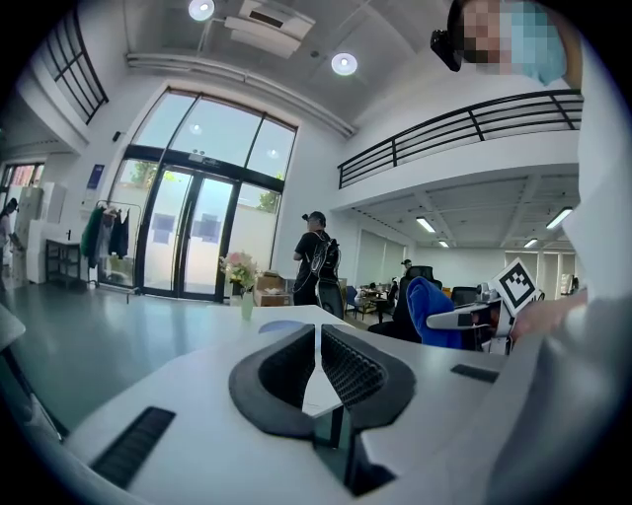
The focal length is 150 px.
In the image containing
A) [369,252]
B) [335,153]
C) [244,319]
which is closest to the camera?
[244,319]

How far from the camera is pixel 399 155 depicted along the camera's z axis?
2.353 metres

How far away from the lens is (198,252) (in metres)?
2.302

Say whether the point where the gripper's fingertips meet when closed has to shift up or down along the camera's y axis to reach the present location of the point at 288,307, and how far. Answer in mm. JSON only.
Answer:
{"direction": "down", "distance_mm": 306}

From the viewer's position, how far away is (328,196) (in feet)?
11.479

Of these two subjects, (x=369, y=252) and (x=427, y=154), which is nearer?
(x=427, y=154)

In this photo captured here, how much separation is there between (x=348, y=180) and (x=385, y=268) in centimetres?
337.5

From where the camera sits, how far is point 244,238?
2.772 m

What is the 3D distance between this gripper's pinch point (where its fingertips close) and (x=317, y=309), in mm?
917

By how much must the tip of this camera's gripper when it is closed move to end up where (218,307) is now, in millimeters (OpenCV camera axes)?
(-532, 245, 581)

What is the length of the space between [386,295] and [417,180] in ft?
11.012

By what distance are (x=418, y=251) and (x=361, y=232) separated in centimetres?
304.9

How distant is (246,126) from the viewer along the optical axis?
260.0 cm

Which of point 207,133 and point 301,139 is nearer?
point 207,133

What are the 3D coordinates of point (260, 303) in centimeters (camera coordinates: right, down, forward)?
(-80.9, 74.3, 200.8)

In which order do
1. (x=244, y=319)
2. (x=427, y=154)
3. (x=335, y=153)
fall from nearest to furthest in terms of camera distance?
(x=244, y=319), (x=427, y=154), (x=335, y=153)

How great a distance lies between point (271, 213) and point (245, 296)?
271.9 cm

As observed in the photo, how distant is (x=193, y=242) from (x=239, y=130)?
257.2 cm

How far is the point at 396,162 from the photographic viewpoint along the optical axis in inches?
90.49

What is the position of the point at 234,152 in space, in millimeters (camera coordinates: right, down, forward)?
(-1705, -2076, 2539)

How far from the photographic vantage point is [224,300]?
2515 mm

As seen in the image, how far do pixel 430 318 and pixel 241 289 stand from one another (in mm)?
2738

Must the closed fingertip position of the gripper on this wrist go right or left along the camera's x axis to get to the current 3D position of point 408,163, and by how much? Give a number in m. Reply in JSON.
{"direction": "right", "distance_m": 1.478}

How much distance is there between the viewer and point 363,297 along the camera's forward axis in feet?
13.228

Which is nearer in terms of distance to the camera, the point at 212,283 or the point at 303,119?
the point at 212,283

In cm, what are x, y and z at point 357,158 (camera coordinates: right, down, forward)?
(99.1, -224.6, 316.5)

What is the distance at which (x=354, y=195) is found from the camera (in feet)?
9.650
